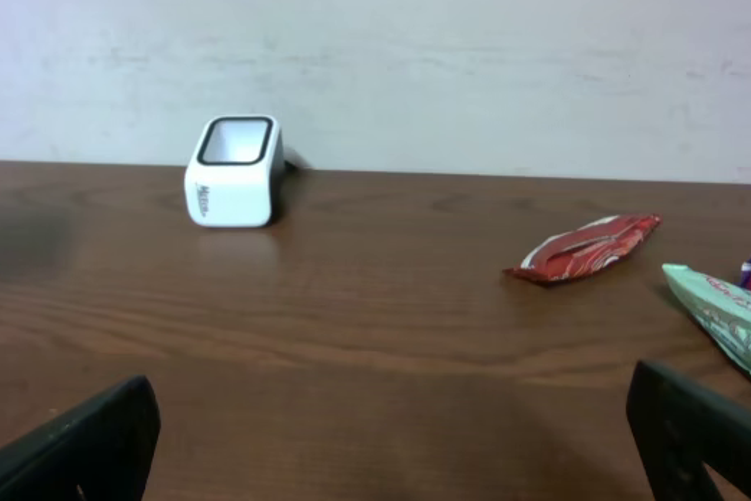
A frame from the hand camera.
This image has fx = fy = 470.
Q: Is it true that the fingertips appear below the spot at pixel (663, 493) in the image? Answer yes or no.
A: No.
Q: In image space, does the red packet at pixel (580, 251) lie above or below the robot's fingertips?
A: The red packet at pixel (580, 251) appears above the robot's fingertips in the 2D image.
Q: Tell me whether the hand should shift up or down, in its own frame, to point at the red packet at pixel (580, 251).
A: You'd move down.
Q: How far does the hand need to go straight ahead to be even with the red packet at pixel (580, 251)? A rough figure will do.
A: 29 cm ahead.
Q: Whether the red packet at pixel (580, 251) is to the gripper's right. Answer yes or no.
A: yes
